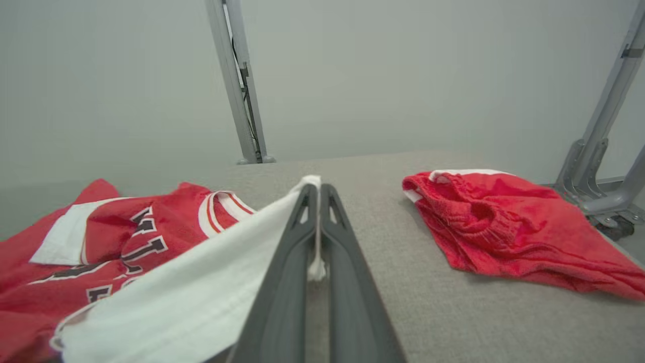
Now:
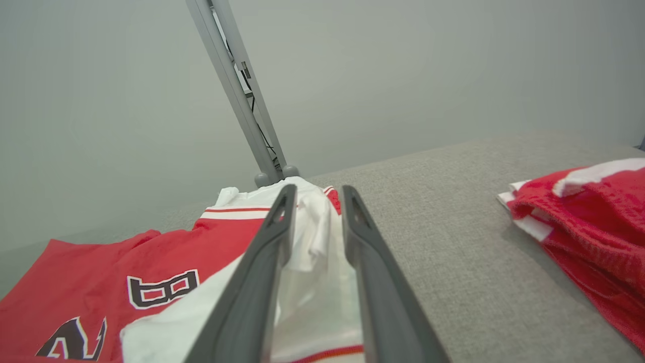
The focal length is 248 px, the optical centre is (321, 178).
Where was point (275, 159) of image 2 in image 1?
[257, 149]
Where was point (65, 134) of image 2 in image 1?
[69, 95]
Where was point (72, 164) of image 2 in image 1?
[69, 123]
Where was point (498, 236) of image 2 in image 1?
[396, 202]
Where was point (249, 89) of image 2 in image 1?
[244, 85]
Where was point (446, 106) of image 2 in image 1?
[405, 127]
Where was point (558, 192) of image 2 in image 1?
[431, 178]
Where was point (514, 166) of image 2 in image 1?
[425, 169]
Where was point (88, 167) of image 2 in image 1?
[84, 128]
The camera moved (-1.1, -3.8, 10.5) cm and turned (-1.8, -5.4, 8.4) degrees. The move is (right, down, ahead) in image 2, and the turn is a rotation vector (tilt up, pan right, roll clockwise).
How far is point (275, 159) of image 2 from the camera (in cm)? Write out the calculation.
Same point in image 1: (257, 149)
Lens distortion: small
Corrected for the turn = (257, 149) rotated by (1.8, 5.4, -8.4) degrees = (277, 150)
Disparity in y = 150 − 159 = -9 px, too small to triangulate
Depth ≈ 63.8 cm
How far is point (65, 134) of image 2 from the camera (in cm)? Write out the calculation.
Same point in image 1: (69, 95)
Lens distortion: too large to triangulate
Depth ≈ 56.7 cm
